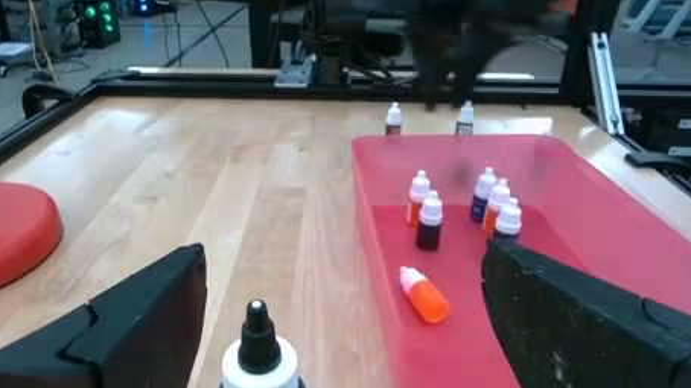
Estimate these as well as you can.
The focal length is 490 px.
Next, the distance between the surface at (653, 288) and the surface at (139, 81).
a) 18 inches
b) 29 inches
b
How far from the surface at (337, 35) is the surface at (261, 35)?
a) 19 inches
b) 3 inches
c) 10 inches
d) 5 inches
a
ok so the surface at (545, 311) and the surface at (139, 81), which one is further away from the camera in this shot
a) the surface at (139, 81)
b) the surface at (545, 311)
a
whats closer to the camera the surface at (337, 35) or the surface at (105, 14)
a) the surface at (337, 35)
b) the surface at (105, 14)
a
How much distance separates the camera from the surface at (653, 288)?
a) 5 inches
b) 8 inches
c) 3 inches
d) 13 inches
d
